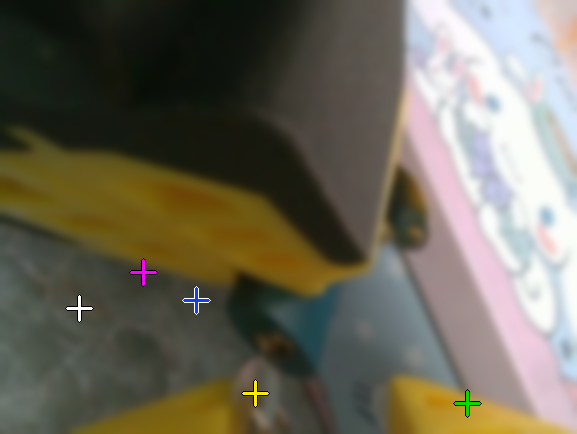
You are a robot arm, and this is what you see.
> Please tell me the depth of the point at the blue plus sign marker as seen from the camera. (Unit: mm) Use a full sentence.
From the viewpoint of this photo, the point at the blue plus sign marker is 140 mm away.
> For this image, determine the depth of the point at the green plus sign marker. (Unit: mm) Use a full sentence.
In this image, the depth of the point at the green plus sign marker is roughly 76 mm.
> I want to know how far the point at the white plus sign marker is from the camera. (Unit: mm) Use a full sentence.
From where the picture was taken, the point at the white plus sign marker is about 121 mm away.
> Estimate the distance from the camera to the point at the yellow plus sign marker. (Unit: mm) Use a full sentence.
From where the picture was taken, the point at the yellow plus sign marker is about 83 mm away.
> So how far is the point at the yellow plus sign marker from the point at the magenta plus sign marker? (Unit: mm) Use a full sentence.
The actual distance between the point at the yellow plus sign marker and the point at the magenta plus sign marker is close to 64 mm.
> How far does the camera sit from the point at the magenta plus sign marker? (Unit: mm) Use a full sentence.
The camera is separated from the point at the magenta plus sign marker by 134 mm.
